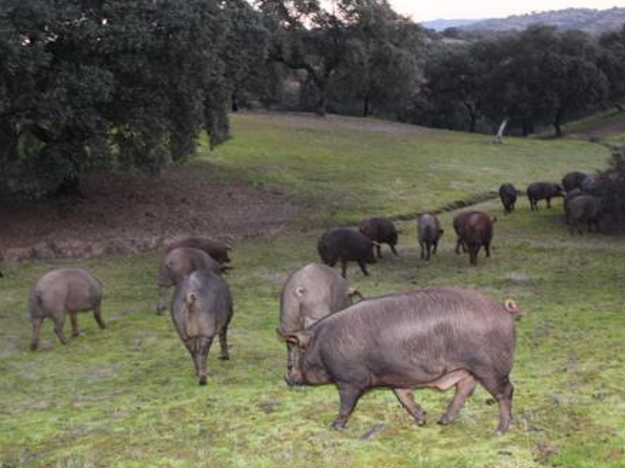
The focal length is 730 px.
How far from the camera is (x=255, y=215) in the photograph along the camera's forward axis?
3088 centimetres

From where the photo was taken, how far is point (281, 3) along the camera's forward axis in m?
61.1

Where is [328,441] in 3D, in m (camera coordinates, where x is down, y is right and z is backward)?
(2.35, 0.18, -8.23)

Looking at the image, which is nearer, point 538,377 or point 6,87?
point 538,377

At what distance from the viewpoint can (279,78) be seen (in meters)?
61.9

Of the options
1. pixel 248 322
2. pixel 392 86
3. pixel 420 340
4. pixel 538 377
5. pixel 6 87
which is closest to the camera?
pixel 420 340

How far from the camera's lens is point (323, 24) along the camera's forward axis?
6115 cm

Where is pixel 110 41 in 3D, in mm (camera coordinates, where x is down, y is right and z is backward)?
(-6454, -6775, -24733)

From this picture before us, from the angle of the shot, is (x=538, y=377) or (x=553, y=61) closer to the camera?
(x=538, y=377)

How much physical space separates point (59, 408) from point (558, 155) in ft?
150

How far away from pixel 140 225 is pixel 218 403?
19251 millimetres

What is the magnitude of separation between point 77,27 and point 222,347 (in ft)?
55.0

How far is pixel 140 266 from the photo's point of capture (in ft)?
75.3

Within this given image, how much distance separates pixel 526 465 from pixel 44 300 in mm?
9653

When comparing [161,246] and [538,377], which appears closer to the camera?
[538,377]

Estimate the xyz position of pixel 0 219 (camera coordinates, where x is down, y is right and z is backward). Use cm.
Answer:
(-53, -1152, -2748)

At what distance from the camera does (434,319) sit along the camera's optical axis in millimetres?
8070

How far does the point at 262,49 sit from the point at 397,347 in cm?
2595

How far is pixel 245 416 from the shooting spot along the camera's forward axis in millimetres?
9306

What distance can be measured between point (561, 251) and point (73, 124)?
55.1 ft

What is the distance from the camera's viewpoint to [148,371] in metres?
11.9

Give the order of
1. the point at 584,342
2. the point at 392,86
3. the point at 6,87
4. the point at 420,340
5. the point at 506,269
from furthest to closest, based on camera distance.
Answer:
the point at 392,86, the point at 6,87, the point at 506,269, the point at 584,342, the point at 420,340

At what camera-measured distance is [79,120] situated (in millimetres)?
24519
